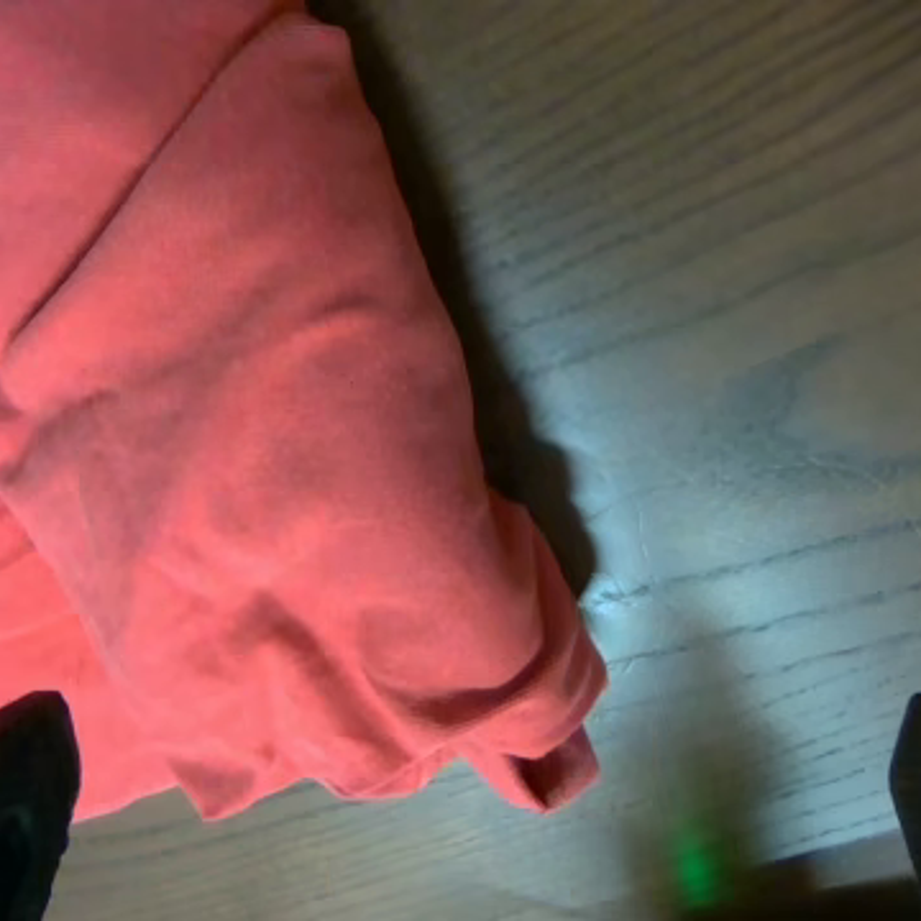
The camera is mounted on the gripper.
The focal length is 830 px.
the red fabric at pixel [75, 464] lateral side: left
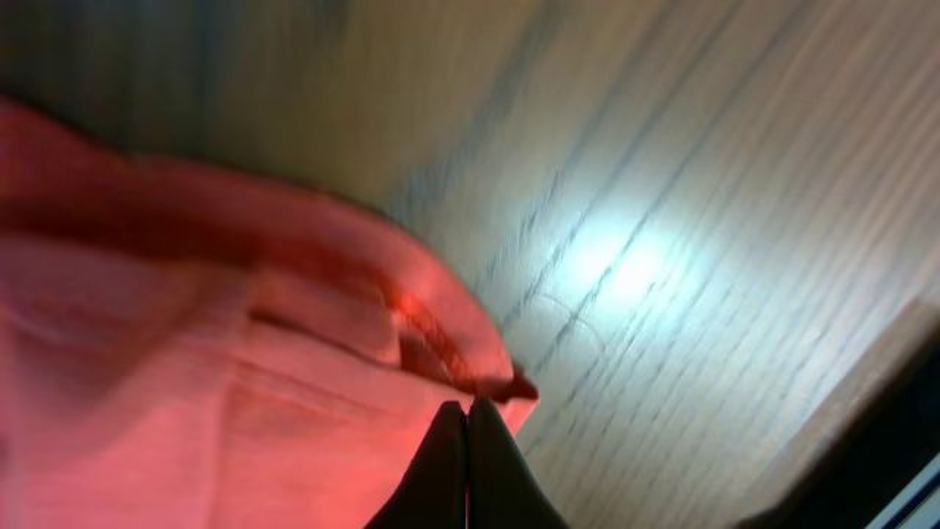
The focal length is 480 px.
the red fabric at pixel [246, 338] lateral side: left
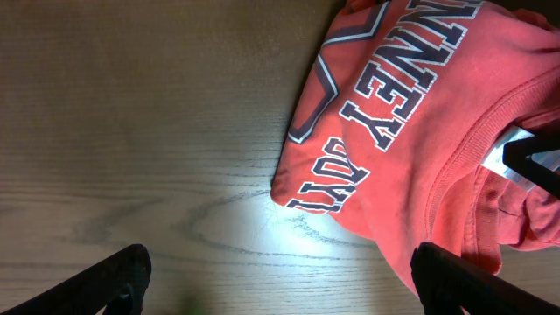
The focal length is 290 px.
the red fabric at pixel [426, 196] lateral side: right
